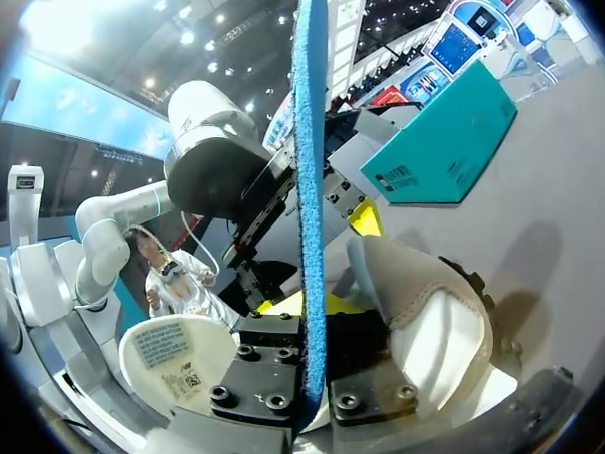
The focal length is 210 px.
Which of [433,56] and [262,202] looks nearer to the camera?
[262,202]

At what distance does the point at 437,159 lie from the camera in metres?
0.25

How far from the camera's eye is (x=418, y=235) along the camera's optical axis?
0.30 meters

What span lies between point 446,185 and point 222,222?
9.356 ft

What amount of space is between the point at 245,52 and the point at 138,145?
3823 millimetres

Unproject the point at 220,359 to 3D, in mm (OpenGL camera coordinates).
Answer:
(-50, -81, -105)

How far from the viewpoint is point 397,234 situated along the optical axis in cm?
38.4

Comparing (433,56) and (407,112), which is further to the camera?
(433,56)

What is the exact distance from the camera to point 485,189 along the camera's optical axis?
0.685 feet

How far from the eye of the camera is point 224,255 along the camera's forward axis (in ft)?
0.63

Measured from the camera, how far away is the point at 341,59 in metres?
5.61

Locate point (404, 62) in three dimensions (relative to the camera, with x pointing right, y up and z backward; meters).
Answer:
(3.674, 6.009, -5.386)

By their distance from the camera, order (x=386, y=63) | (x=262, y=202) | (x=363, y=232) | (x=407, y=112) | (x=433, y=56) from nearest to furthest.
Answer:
(x=363, y=232) → (x=262, y=202) → (x=407, y=112) → (x=433, y=56) → (x=386, y=63)

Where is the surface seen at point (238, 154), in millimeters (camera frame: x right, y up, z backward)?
(-47, 52, -143)

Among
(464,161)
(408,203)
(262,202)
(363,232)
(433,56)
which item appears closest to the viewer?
(363,232)

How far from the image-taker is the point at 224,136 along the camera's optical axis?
0.13 metres

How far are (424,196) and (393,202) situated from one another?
0.729ft

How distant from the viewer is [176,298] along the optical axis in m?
1.15

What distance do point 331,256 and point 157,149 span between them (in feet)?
20.02

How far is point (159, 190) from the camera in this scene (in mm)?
527

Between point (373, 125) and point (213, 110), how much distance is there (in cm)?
67.7

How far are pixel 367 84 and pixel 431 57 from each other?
2.61 metres

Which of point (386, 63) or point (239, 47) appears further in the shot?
point (386, 63)
